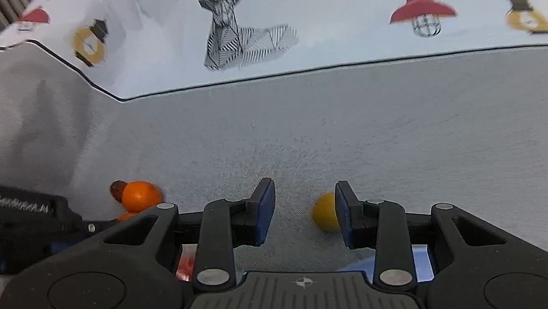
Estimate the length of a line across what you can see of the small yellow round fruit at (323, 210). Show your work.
Physical size ≈ 2.8 cm
Opposite edges: (321, 195), (327, 232)
Apparent size = √((327 - 321)² + (232 - 195)²) = 37 px
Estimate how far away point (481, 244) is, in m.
0.071
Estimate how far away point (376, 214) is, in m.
0.097
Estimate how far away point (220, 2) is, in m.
0.405
